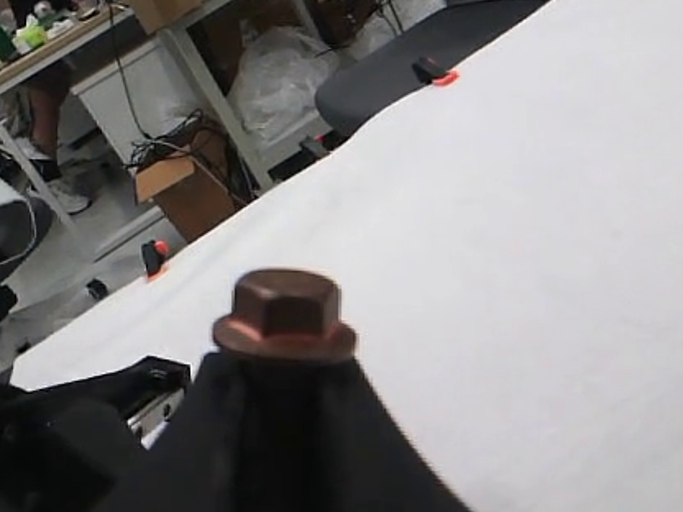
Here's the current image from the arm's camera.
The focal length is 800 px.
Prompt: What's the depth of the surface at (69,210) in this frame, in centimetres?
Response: Relative to the camera, the surface at (69,210) sits at a depth of 297.3 centimetres.

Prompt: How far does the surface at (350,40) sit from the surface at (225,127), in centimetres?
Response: The estimated distance from the surface at (350,40) to the surface at (225,127) is 50.6 centimetres.

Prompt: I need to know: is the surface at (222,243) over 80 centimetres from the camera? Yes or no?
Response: no

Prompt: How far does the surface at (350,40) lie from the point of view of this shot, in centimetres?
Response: The surface at (350,40) sits 241.4 centimetres from the camera.

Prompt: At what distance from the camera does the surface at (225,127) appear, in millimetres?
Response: The estimated depth of the surface at (225,127) from the camera is 2201 millimetres.

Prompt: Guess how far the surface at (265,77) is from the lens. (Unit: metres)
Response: The surface at (265,77) sits 2.308 metres from the camera.

